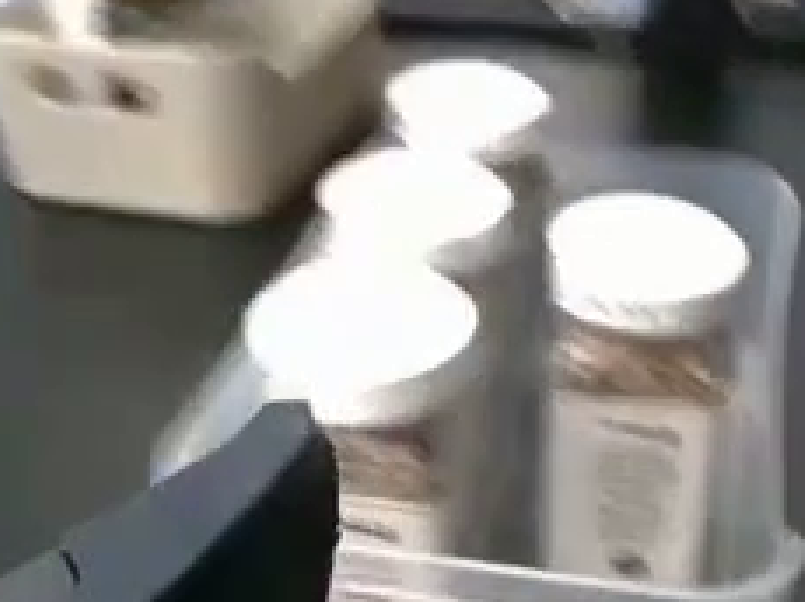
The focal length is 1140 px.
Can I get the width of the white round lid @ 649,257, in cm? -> 4.8 cm
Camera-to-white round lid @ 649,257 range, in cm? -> 28.7 cm
